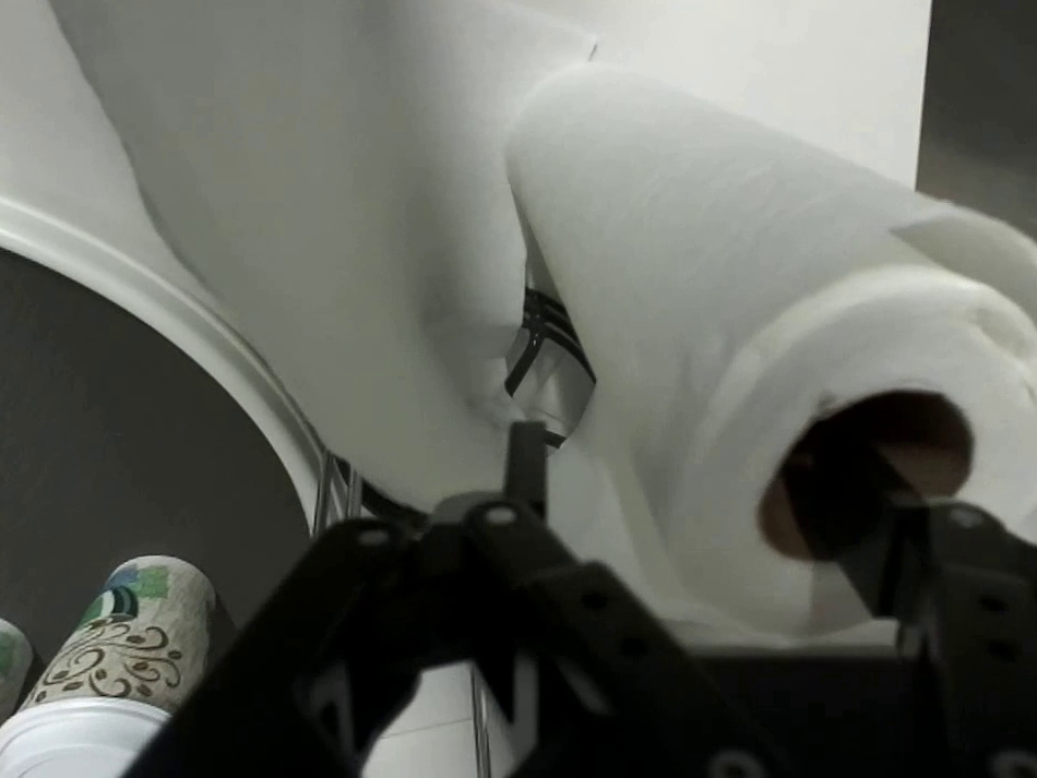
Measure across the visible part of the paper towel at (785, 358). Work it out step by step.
True size: about 9.5 cm
Endpoints: (686, 595), (864, 170)
Apparent size = sqrt((864 - 686)^2 + (595 - 170)^2) = 461 px
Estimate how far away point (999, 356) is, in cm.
13.9
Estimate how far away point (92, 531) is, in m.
0.447
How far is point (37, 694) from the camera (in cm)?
36.8
